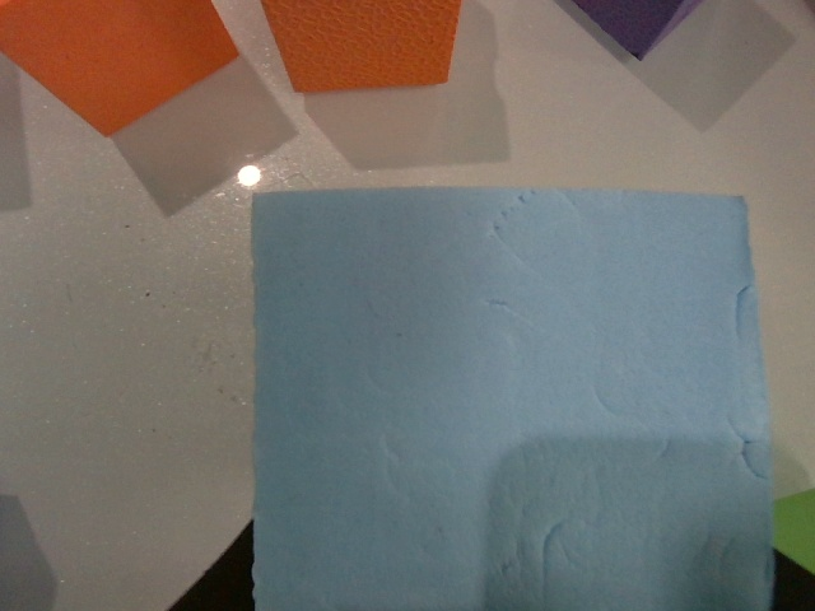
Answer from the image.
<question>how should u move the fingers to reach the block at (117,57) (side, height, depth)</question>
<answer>left by 104 mm, then up by 59 mm, then forward by 108 mm</answer>
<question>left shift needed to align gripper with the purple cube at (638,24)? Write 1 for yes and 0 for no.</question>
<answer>0</answer>
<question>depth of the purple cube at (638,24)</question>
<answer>194 mm</answer>
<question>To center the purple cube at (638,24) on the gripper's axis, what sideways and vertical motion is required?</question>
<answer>right by 80 mm, then up by 69 mm</answer>
